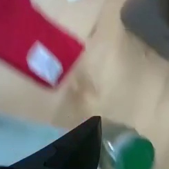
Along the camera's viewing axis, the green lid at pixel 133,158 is 21 centimetres out.
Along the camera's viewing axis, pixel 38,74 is 27 centimetres out.
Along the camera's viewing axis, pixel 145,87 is 34 centimetres out.
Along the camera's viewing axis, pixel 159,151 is 34 centimetres out.
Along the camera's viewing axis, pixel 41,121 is 29 centimetres out.
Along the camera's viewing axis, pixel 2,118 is 27 centimetres out.
